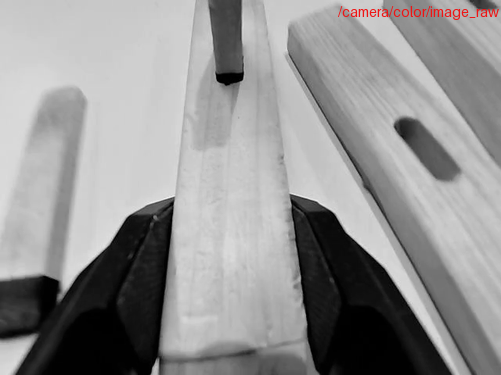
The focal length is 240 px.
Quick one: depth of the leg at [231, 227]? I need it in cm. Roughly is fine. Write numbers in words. eight centimetres
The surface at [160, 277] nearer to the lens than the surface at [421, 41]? yep
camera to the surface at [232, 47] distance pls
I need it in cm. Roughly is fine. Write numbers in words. ten centimetres
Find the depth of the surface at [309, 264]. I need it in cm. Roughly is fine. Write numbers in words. seven centimetres
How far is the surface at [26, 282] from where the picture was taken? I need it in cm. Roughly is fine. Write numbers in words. eight centimetres
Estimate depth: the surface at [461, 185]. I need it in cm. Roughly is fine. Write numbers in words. eight centimetres
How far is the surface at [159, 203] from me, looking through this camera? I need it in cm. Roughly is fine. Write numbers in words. eight centimetres
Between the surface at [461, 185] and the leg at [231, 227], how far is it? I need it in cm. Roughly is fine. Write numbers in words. eight centimetres
